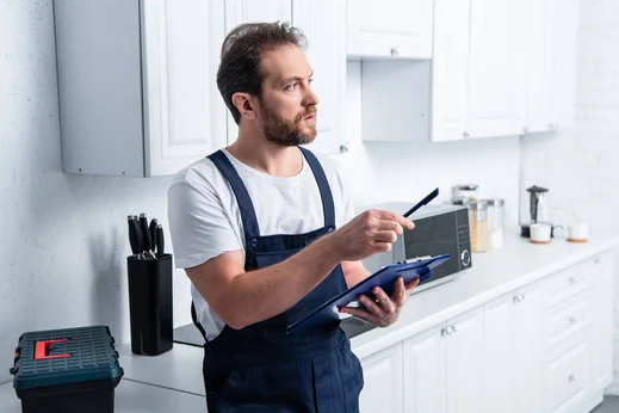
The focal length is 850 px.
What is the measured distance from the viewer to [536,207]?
13.8 ft

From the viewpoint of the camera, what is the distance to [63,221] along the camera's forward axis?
7.60 feet

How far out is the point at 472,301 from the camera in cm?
296

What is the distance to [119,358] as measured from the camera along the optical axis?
235 centimetres

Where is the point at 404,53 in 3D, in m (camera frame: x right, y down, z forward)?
(0.35, -0.56, 3.10)

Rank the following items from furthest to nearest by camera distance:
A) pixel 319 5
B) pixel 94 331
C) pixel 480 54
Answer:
1. pixel 480 54
2. pixel 319 5
3. pixel 94 331

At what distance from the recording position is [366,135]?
343 centimetres

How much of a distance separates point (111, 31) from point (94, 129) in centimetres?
26

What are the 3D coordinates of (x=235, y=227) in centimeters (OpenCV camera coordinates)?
(-16, 5, 188)

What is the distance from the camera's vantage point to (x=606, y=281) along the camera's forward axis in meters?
4.12

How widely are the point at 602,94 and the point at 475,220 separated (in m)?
1.12

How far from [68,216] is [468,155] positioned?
7.71ft

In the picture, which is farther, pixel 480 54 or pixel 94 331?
pixel 480 54

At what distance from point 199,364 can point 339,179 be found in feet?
2.12

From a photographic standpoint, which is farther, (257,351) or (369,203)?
(369,203)

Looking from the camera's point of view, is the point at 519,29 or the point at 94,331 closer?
the point at 94,331

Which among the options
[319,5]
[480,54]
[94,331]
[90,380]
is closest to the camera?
[90,380]

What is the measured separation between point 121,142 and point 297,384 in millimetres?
753

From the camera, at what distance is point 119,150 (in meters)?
2.15

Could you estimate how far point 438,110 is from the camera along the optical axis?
130 inches

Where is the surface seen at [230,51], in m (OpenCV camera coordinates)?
(-0.18, -0.36, 1.96)

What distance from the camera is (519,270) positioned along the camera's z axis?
3.40 m

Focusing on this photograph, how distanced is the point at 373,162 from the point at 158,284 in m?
1.44
